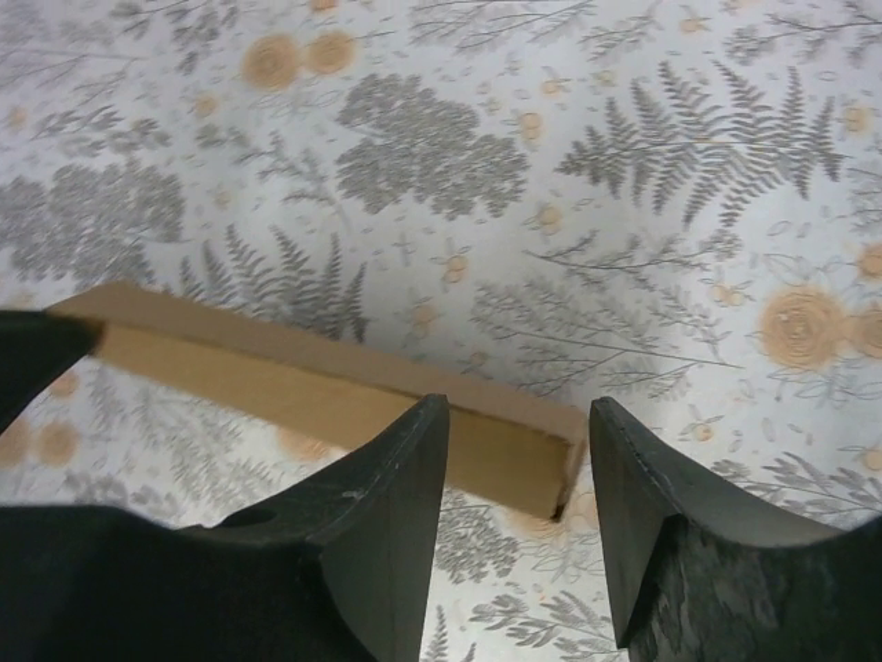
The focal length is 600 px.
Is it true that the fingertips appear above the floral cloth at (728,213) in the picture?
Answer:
no
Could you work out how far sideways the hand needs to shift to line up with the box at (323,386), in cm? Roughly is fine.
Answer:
7 cm left
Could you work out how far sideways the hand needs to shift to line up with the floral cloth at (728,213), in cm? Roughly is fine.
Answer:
12 cm right
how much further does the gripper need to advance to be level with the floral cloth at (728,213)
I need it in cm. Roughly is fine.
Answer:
approximately 19 cm
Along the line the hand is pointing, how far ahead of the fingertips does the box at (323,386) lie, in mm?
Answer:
approximately 45 mm
